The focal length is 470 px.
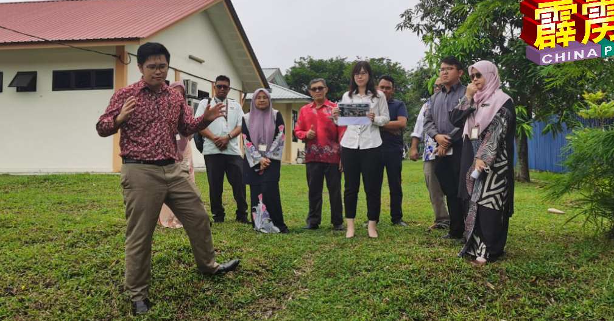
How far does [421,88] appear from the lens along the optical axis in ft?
51.1

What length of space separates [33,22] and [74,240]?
12155mm

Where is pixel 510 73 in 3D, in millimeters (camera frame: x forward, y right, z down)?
(12066, 5336, -2281)

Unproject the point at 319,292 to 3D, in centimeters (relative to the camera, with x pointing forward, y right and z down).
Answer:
(380, 10, 107)

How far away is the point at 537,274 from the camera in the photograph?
3687 mm

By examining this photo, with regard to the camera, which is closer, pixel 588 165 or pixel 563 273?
pixel 563 273

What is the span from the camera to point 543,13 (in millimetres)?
6239

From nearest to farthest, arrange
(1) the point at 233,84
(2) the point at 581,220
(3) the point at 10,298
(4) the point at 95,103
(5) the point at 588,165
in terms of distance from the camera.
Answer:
(3) the point at 10,298, (5) the point at 588,165, (2) the point at 581,220, (4) the point at 95,103, (1) the point at 233,84

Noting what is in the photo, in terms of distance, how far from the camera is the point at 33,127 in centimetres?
1299

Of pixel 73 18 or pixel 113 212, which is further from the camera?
pixel 73 18

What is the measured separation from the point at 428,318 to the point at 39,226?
4.45 m

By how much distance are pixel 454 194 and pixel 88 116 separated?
35.6 ft

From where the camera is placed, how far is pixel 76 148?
41.7 feet

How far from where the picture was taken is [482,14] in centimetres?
532

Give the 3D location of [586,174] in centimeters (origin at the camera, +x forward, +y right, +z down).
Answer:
(454, 277, 14)

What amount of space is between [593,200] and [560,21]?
3.09 metres

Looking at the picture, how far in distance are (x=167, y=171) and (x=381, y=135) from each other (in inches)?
114

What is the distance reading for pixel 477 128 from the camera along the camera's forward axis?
4.03 meters

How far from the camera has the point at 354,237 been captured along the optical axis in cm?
511

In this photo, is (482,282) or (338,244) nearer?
(482,282)

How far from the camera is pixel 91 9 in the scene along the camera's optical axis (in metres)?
15.6

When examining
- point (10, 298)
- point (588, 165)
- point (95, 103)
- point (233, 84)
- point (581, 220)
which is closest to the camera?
point (10, 298)

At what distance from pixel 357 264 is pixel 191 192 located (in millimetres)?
1591
